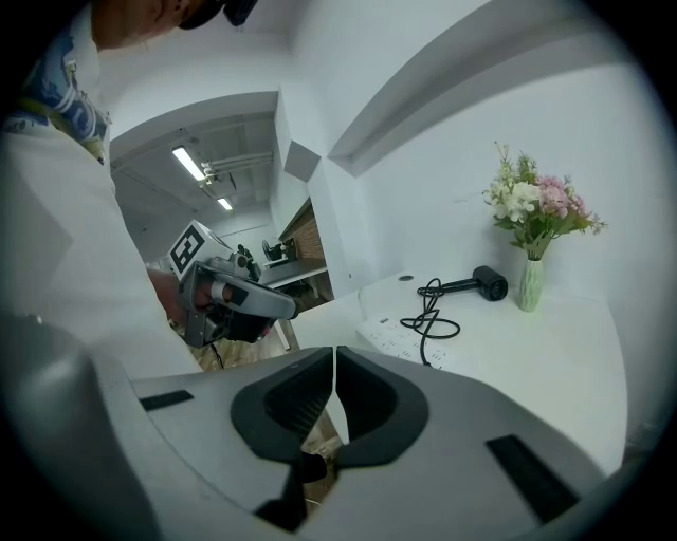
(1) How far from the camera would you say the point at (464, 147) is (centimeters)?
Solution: 36.2 centimetres.
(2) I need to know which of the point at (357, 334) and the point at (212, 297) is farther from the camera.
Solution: The point at (357, 334).
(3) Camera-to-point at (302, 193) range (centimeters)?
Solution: 166.5 centimetres.
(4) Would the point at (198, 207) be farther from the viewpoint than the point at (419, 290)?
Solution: Yes.
